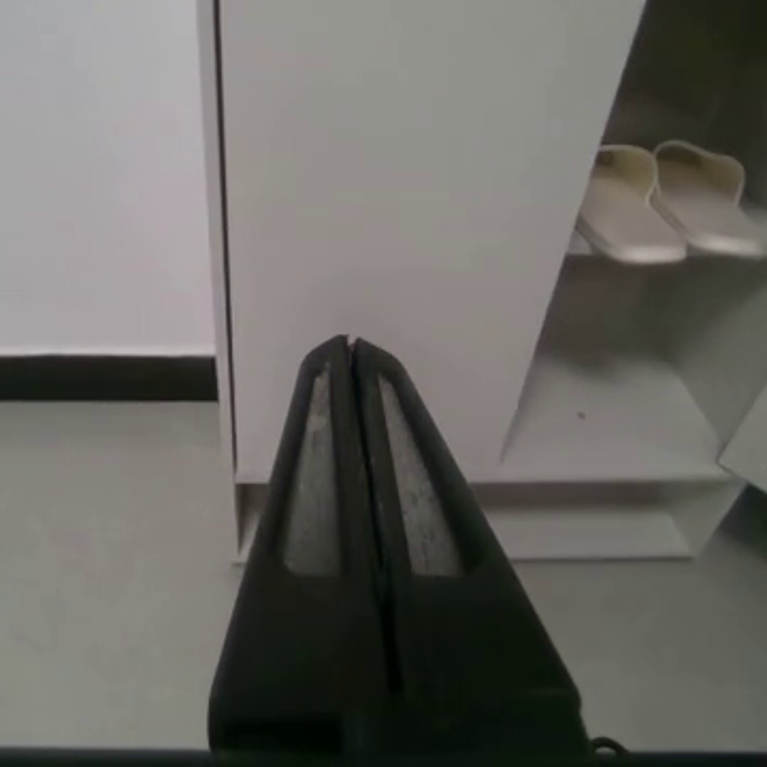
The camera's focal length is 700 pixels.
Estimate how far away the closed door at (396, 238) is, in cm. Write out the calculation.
Actual size ≈ 23.5 cm
Edges: (229, 238), (567, 238)
Size in the image = 567 - 229 = 338 px
Distance from the camera = focal length * actual size / size in the image = 700 * 23.5 / 338 = 48.7 cm
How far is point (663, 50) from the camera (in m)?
0.681
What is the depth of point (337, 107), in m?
0.417
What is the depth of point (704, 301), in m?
0.732
